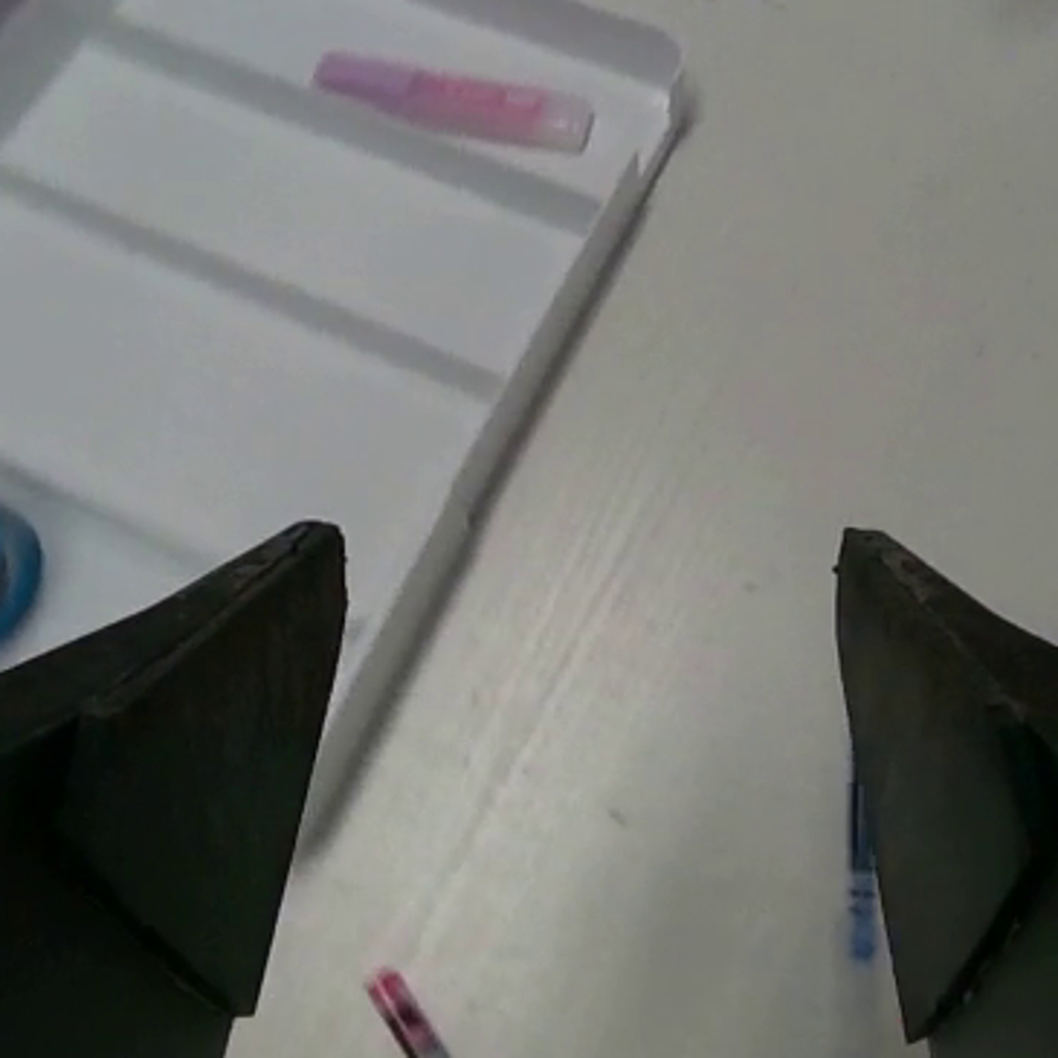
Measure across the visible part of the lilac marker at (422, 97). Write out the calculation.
Actual size ≈ 12.2 cm
Opposite edges: (313, 77), (590, 128)
Apparent size = √((590 - 313)² + (128 - 77)²) = 282 px
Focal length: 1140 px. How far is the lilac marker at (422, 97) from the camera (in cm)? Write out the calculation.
Depth = focal length · actual size / apparent size = 1140 · 12.2 / 282 = 49.3 cm
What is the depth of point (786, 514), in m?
0.41
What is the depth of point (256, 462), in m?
0.42
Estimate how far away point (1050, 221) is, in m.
0.46
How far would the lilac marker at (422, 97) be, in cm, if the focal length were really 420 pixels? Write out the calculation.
Depth = focal length · actual size / apparent size = 420 · 12.2 / 282 = 18.2 cm
